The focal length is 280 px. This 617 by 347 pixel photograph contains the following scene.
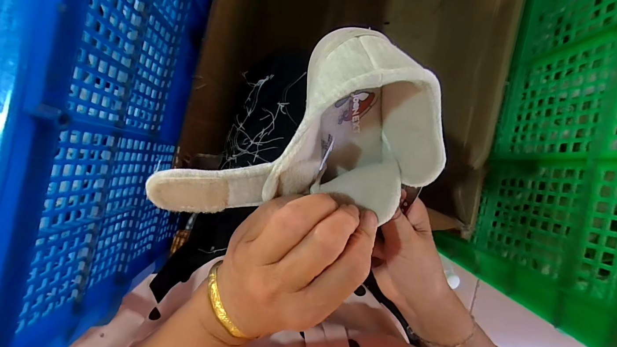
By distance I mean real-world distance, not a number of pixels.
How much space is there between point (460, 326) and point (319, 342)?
121 millimetres

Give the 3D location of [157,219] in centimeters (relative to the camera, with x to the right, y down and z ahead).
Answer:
(-24.4, 7.5, 45.8)

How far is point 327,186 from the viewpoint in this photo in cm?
18.8

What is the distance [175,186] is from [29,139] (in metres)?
0.14

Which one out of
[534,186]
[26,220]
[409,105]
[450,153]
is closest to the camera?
[409,105]

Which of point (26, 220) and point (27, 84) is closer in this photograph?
point (27, 84)

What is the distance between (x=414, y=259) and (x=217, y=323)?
0.507 feet

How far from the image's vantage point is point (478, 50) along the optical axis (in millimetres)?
541

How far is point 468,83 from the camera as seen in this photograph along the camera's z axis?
1.810 ft

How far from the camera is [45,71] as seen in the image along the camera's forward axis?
198 mm

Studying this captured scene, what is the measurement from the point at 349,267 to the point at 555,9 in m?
0.55

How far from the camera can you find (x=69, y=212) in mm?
257

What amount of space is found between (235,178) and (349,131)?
88 mm

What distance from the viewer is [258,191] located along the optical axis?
0.17 metres

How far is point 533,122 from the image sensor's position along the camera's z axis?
0.42 meters

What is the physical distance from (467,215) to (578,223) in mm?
161

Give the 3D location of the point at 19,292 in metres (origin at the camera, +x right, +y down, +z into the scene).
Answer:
(-0.220, 0.091, 0.215)

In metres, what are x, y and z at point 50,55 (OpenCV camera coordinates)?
(-0.182, -0.083, 0.199)

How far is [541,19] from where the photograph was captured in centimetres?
45.4

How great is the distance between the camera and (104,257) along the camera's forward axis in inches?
13.00

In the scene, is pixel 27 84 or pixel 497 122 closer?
pixel 27 84

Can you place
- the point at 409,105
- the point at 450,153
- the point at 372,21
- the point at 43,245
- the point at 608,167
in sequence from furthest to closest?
the point at 372,21, the point at 450,153, the point at 608,167, the point at 43,245, the point at 409,105

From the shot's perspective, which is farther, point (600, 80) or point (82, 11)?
point (600, 80)
